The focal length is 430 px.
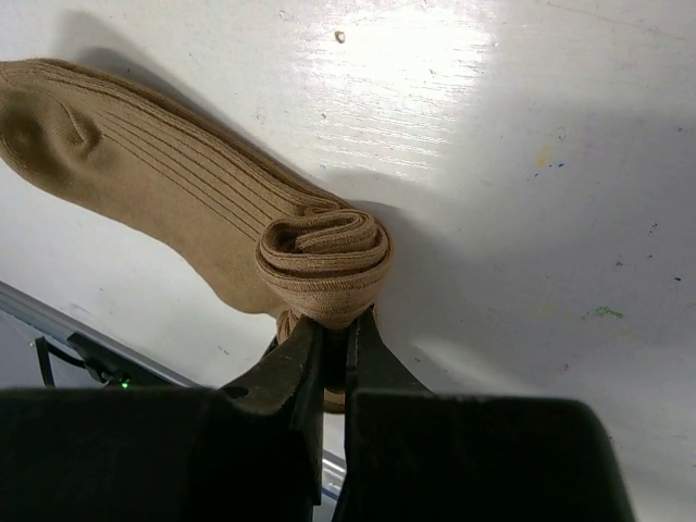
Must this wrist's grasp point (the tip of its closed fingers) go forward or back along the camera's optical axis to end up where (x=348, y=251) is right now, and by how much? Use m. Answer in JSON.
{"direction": "back", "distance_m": 0.018}

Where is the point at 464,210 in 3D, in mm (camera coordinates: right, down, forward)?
(30, -14, 120)

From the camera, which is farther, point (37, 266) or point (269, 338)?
point (37, 266)

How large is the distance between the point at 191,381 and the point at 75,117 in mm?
260

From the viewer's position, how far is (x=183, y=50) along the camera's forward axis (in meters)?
0.131

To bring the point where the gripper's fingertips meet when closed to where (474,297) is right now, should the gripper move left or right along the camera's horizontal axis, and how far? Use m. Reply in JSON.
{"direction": "right", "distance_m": 0.044}

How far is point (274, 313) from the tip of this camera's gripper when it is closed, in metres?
0.059

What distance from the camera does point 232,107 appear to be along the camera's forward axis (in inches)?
5.38

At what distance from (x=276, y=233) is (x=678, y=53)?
0.351 ft

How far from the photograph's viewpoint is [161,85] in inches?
5.72

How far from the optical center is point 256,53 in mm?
119

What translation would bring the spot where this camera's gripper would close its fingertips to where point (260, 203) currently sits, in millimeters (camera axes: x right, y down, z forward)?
(-28, -38, 0)

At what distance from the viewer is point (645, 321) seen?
11.6 cm

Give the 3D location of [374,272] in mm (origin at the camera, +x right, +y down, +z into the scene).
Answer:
(5, 4, 126)

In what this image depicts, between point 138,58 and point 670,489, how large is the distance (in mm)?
243

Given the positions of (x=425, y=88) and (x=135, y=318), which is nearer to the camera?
(x=425, y=88)

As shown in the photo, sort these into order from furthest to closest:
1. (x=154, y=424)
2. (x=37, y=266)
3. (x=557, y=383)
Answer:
1. (x=37, y=266)
2. (x=557, y=383)
3. (x=154, y=424)

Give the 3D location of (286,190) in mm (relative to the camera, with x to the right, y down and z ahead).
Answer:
(-23, -23, 142)

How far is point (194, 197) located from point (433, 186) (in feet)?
0.313

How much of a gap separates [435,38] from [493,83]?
0.053ft

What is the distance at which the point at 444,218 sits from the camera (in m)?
0.125

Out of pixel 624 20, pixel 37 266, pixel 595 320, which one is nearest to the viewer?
pixel 624 20

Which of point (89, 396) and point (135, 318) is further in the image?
point (135, 318)

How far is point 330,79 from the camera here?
0.114 meters

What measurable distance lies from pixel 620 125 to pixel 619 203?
0.063ft

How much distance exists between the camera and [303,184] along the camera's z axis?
14.2 cm

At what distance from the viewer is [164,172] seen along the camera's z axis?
16.2 cm
